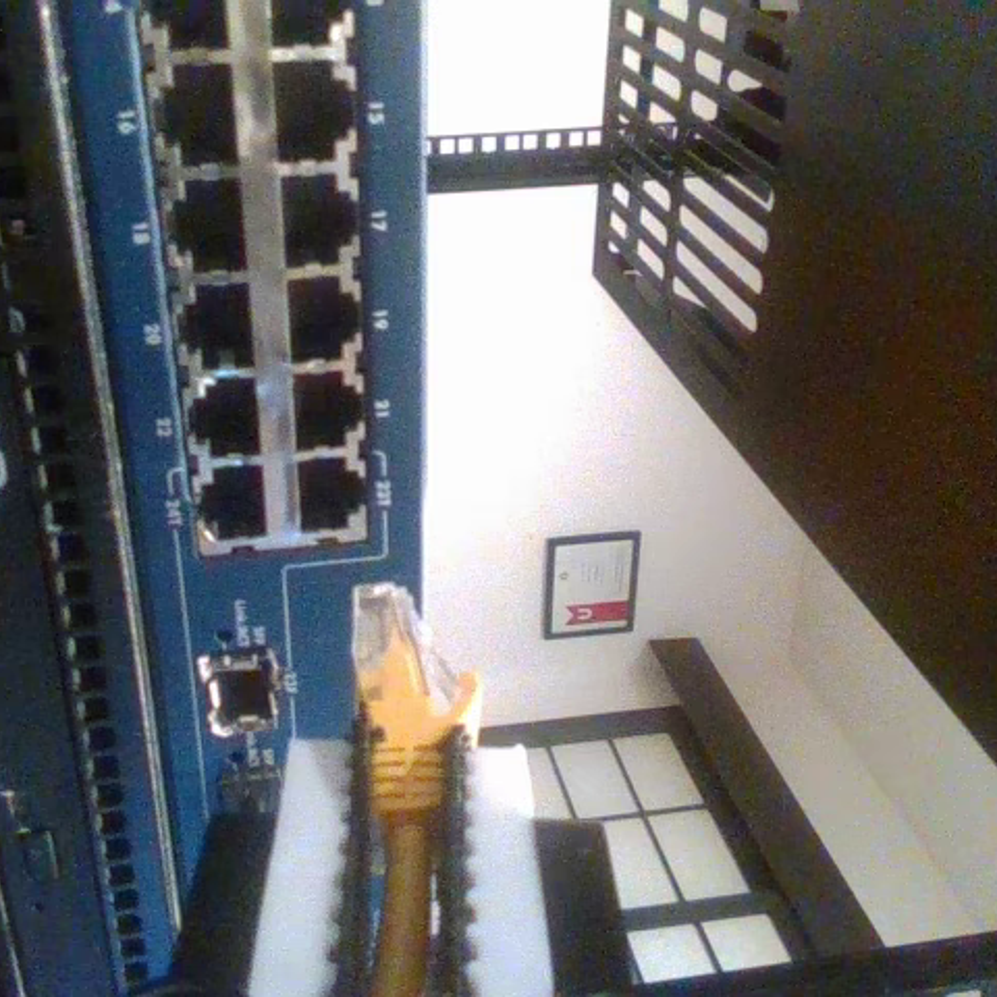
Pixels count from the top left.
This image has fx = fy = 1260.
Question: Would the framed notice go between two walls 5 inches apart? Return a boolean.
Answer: false

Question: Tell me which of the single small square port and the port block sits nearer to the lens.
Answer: The closer one is the port block.

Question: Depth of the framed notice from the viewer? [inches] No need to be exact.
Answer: Roughly 139 inches.

